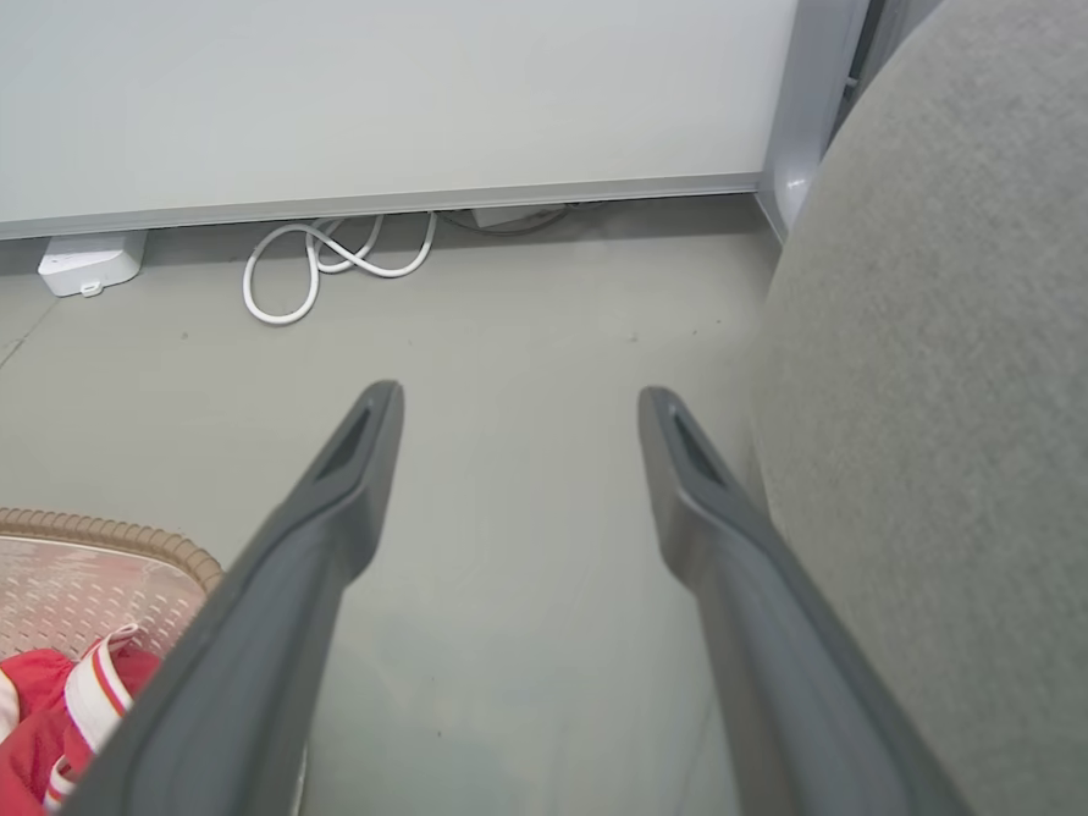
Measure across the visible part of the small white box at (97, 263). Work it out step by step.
Physical size ≈ 10.5 cm
Opposite edges: (38, 269), (142, 260)
Size in the image = sqrt((142 - 38)^2 + (269 - 260)^2) = 104 px
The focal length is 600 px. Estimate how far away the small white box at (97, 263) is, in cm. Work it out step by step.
Distance from the camera = focal length * physical size / size in the image = 600 * 10.5 / 104 = 60.6 cm
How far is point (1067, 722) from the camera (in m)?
0.104
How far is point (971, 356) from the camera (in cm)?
14.0
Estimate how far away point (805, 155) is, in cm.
51.3
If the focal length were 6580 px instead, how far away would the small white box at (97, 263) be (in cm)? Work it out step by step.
Distance from the camera = focal length * physical size / size in the image = 6580 * 10.5 / 104 = 664.3 cm
